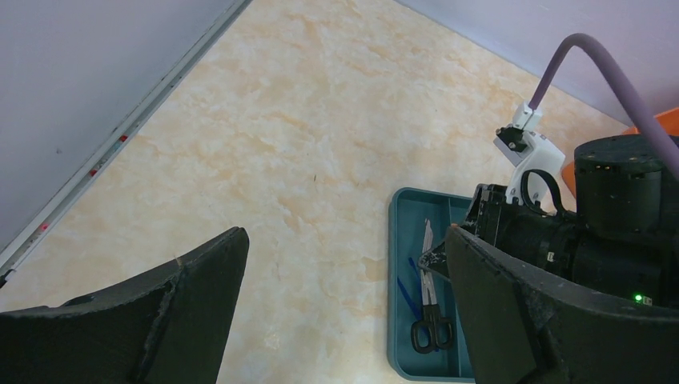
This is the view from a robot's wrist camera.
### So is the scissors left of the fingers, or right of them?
The scissors are positioned to the gripper's right.

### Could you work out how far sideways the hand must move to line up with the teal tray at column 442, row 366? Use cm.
The left-right offset of the teal tray with respect to the end effector is 10.8 centimetres right.

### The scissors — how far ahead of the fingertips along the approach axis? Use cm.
To be level with the scissors, the gripper must still advance 5.3 centimetres.

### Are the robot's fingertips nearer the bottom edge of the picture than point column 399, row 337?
No.

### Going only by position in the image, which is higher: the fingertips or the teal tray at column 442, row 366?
In the image, the fingertips appear higher than the teal tray at column 442, row 366.

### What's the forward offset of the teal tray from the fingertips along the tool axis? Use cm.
Depth-wise, along the approach, the teal tray lies in front of the fingers by 1.8 centimetres.

